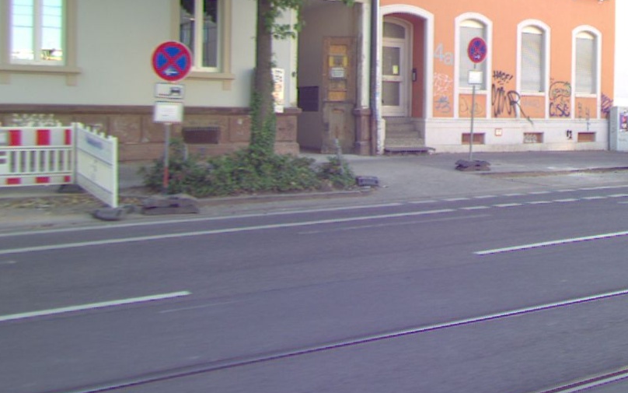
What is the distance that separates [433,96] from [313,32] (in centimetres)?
400

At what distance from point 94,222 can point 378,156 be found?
8920mm

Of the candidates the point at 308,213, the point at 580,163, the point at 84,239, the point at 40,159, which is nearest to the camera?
the point at 84,239

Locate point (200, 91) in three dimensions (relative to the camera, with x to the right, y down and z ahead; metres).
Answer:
(-2.50, -2.32, 18.31)

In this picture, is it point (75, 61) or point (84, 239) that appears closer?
point (84, 239)

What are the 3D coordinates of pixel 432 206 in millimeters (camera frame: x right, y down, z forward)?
(1810, 156, 11701)

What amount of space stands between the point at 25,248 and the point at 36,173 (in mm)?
4987

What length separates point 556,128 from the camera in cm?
2302

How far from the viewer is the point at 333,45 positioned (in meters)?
20.3

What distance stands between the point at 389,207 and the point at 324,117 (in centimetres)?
909

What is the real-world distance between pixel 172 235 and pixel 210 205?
3.05 metres

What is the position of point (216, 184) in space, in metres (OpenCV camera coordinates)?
(-1.52, -0.21, 13.20)

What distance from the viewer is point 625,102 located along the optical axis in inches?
936

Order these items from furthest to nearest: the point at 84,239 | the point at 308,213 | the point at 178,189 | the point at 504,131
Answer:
the point at 504,131
the point at 178,189
the point at 308,213
the point at 84,239

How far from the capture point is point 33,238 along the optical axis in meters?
9.74

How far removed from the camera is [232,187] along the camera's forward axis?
13.4 m

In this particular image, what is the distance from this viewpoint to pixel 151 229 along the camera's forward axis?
1023cm

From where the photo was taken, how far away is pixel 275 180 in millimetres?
13699

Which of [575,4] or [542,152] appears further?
[575,4]

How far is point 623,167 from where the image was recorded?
1846 cm

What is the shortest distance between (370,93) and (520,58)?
5.53 metres

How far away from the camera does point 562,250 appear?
784 cm

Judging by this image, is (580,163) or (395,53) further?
(395,53)
